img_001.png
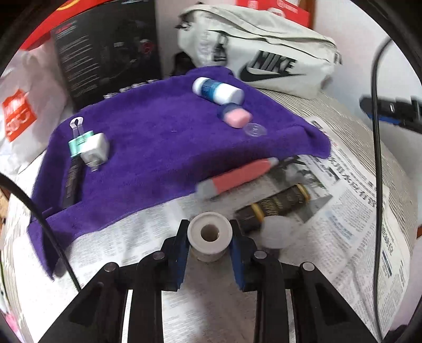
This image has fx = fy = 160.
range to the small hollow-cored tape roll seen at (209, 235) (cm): 10.9
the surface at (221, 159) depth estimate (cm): 13.0
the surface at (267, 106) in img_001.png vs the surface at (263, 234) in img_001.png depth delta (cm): 8.3
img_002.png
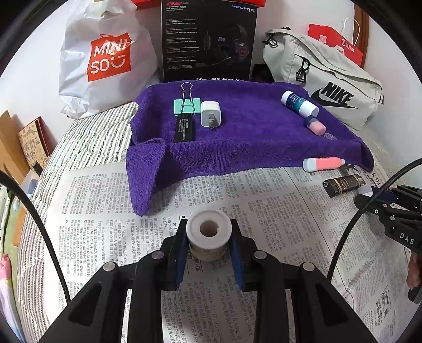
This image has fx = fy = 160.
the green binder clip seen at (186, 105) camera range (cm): 22.6
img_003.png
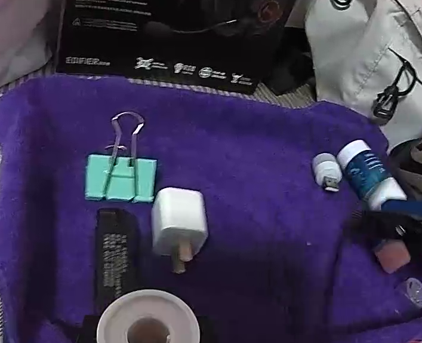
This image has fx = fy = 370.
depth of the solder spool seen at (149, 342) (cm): 10.0
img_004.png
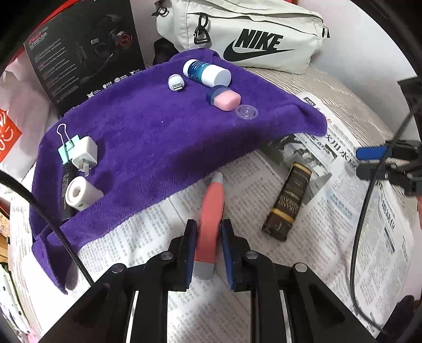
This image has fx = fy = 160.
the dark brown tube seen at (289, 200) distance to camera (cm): 12.4
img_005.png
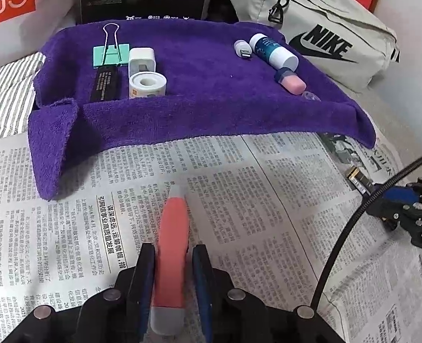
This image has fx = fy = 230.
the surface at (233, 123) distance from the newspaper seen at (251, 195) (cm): 6.1
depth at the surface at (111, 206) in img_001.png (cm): 11.2
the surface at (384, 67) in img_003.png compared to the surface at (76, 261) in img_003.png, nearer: surface at (76, 261) in img_003.png
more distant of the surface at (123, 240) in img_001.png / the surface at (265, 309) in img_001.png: surface at (123, 240) in img_001.png
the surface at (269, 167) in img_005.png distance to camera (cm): 18.3
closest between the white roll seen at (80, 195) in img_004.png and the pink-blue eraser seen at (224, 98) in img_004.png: white roll
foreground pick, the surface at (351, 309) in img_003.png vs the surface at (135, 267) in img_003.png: surface at (135, 267) in img_003.png
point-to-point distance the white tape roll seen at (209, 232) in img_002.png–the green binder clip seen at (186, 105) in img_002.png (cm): 19.6
